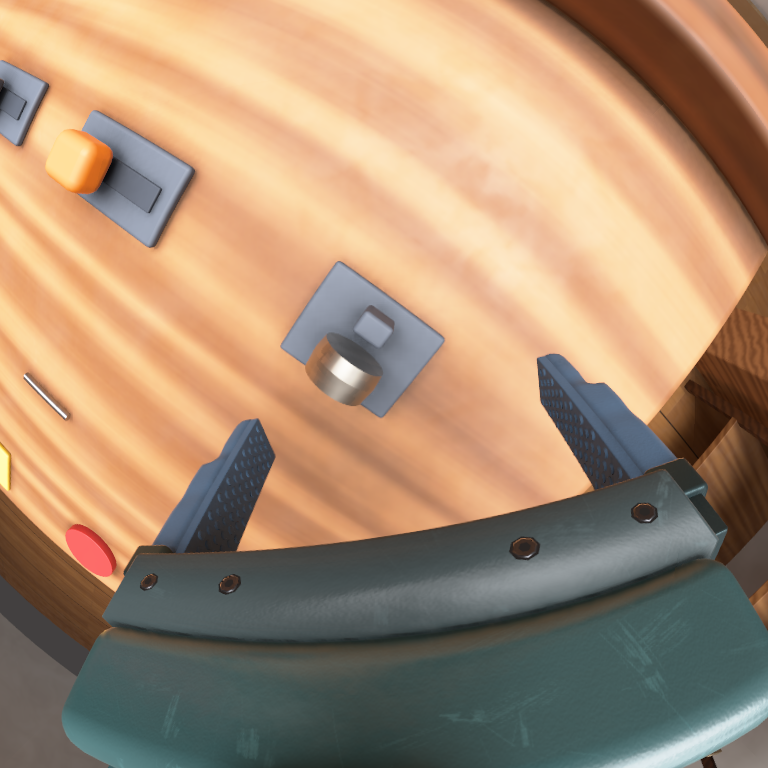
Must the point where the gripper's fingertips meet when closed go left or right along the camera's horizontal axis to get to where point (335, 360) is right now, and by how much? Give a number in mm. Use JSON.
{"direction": "left", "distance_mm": 26}

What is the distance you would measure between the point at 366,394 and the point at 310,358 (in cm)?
3.0

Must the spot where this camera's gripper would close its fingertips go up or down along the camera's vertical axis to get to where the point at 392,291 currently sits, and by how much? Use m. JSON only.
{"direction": "up", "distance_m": 0.057}

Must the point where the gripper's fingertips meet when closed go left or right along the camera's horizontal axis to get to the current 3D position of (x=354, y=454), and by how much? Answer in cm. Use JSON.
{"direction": "left", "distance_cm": 2.3}

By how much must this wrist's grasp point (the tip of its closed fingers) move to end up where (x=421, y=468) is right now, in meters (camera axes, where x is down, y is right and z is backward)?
(0.040, 0.017, -0.078)

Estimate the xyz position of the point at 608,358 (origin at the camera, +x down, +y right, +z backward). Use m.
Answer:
(-0.015, 0.128, -0.201)

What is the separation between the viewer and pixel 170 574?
2.55 inches

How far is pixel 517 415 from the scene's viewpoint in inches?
8.49

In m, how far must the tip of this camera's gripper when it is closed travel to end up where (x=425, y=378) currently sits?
0.063

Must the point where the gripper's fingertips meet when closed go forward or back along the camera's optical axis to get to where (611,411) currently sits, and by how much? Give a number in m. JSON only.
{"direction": "back", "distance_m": 0.055}

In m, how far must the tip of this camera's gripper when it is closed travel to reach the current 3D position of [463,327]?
0.072

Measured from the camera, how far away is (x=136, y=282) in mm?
201

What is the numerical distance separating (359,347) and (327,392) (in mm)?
34

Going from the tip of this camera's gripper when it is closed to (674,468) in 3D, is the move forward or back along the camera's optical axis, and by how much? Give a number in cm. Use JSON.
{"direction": "back", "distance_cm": 8.3}

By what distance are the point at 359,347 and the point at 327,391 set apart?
0.034 metres

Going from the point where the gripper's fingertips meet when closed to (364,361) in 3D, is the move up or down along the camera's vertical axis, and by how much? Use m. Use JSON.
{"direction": "up", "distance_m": 0.021}

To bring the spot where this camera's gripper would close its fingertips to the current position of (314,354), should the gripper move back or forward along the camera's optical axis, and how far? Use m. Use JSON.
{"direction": "forward", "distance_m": 0.023}

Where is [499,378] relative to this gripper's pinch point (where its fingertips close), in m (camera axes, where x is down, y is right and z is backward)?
(-0.013, 0.057, -0.057)

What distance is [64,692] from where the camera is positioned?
2472mm

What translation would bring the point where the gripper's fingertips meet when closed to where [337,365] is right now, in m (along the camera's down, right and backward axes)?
(-0.018, -0.025, -0.015)
